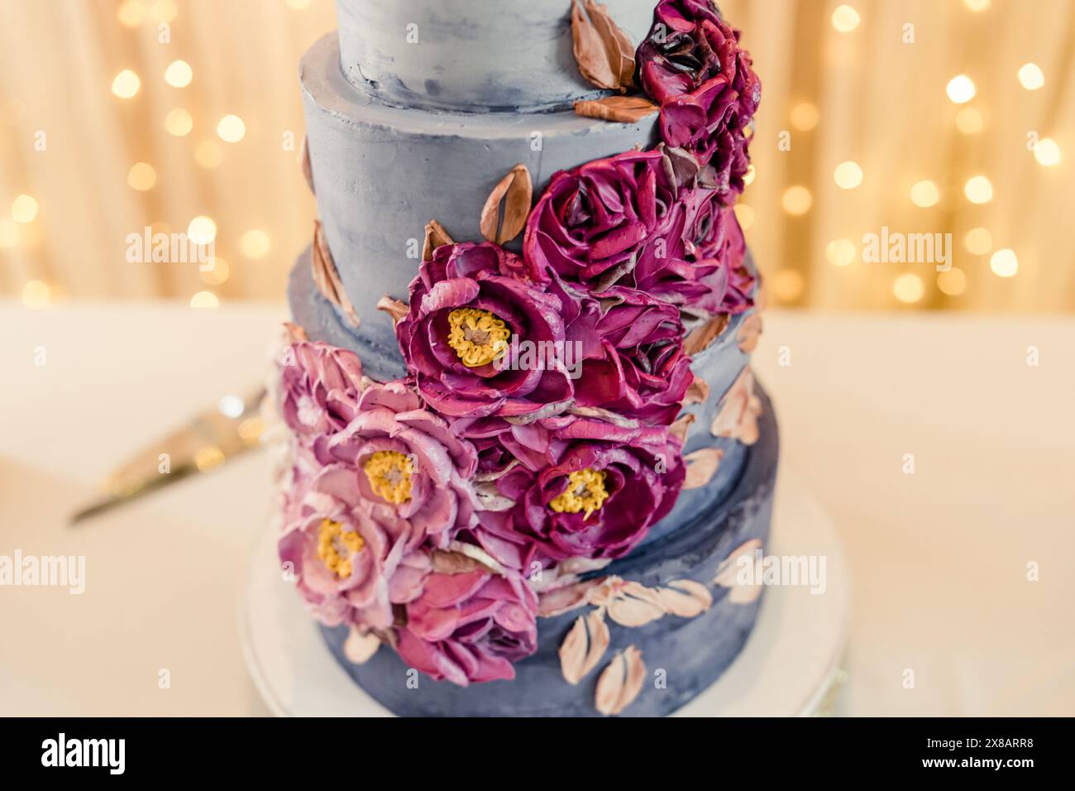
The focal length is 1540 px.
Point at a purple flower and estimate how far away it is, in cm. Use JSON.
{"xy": [576, 486], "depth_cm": 70.1}
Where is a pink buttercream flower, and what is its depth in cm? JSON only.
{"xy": [348, 551], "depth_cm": 73.5}
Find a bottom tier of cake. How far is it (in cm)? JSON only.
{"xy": [656, 639], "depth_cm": 77.9}
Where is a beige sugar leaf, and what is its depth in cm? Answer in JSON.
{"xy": [329, 275], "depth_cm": 73.2}
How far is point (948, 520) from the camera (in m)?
0.956
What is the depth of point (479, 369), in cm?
66.0
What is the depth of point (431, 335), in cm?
66.0
